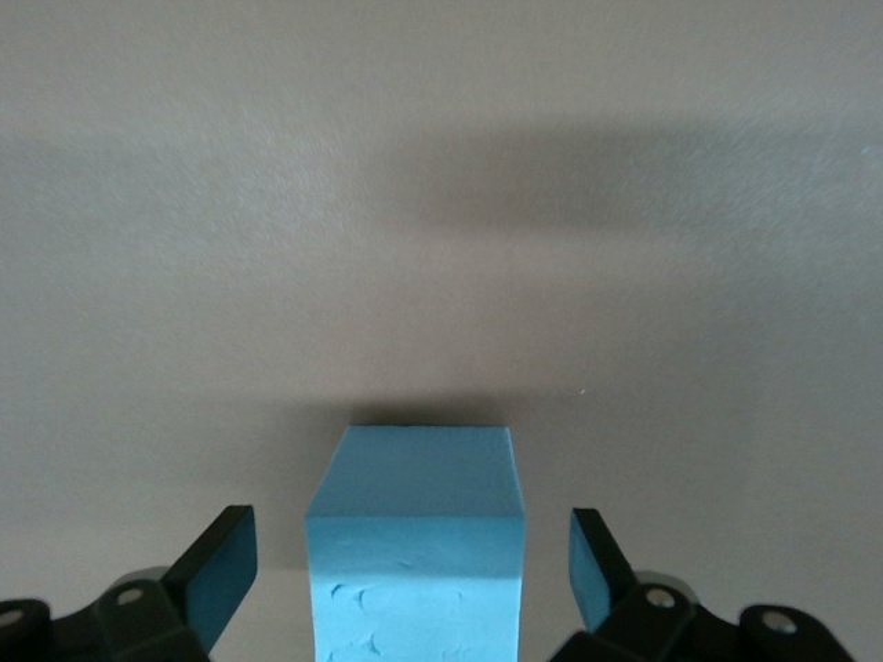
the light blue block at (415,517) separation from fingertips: 2.6 cm.
